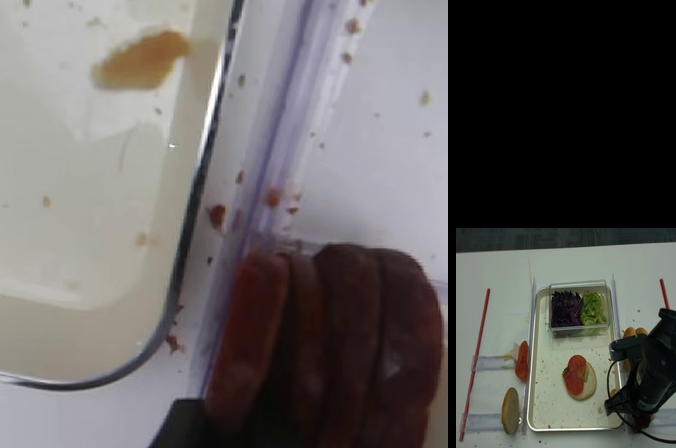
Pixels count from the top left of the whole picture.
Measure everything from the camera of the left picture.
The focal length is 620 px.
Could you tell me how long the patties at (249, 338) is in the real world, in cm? 3.4cm
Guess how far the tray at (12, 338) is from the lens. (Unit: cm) 16.0cm
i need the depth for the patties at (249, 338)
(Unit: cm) 10.8cm
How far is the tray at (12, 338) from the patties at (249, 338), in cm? 8.0cm
